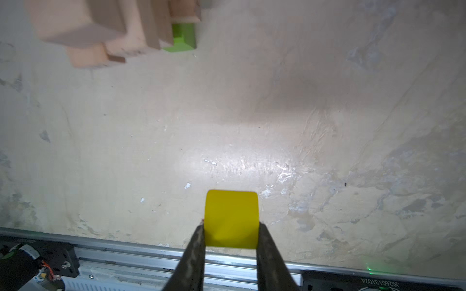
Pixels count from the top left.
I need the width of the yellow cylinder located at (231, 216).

Roughly 3.0 centimetres.

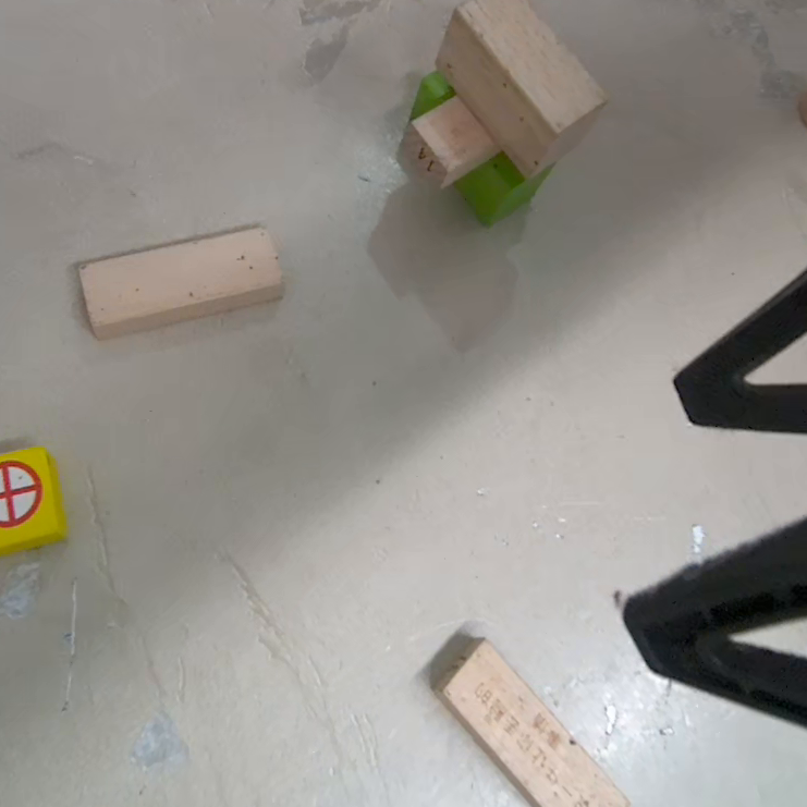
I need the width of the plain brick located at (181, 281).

Roughly 3.0 centimetres.

